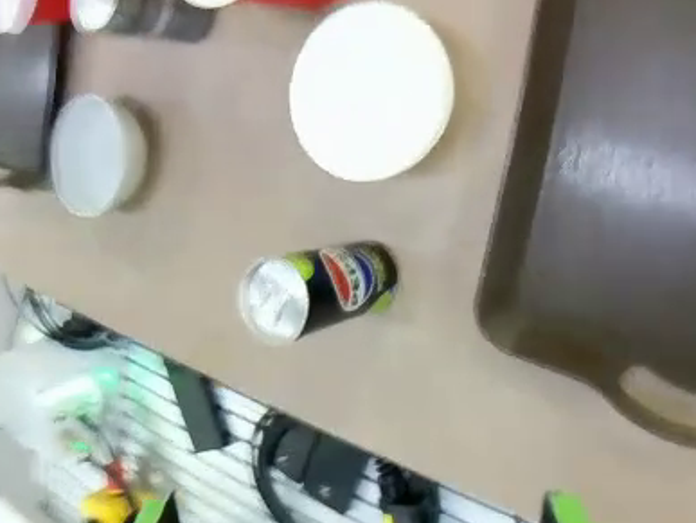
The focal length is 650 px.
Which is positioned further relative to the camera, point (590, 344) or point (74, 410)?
point (74, 410)

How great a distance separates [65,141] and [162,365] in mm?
353

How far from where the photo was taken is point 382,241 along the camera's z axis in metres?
0.469

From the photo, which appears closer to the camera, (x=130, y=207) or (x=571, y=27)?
(x=571, y=27)

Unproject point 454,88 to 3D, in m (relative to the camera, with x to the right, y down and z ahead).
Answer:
(0.071, -0.117, 0.426)

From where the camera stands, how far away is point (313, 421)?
0.525 m

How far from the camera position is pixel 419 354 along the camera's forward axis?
46.4cm

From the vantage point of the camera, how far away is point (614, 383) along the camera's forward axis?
37.3cm

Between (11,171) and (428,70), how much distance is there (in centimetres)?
55.0

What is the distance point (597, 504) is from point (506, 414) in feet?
0.302

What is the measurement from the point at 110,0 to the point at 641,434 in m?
0.474

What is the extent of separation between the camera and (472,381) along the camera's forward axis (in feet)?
1.462

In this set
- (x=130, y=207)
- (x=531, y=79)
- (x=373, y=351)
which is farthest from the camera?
(x=130, y=207)

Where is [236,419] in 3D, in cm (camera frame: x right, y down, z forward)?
(-13.6, 19.1, 76.8)

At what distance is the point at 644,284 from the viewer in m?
0.373

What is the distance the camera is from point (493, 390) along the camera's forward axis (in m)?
0.438

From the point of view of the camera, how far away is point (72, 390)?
85.6 cm

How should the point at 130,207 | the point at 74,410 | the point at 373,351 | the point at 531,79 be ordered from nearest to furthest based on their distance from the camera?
1. the point at 531,79
2. the point at 373,351
3. the point at 130,207
4. the point at 74,410

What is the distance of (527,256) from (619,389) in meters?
0.103

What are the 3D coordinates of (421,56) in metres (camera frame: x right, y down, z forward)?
(0.045, -0.128, 0.393)

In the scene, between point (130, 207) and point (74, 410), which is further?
point (74, 410)

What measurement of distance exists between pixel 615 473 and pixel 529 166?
0.696 feet

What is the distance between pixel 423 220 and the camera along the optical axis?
0.450 metres
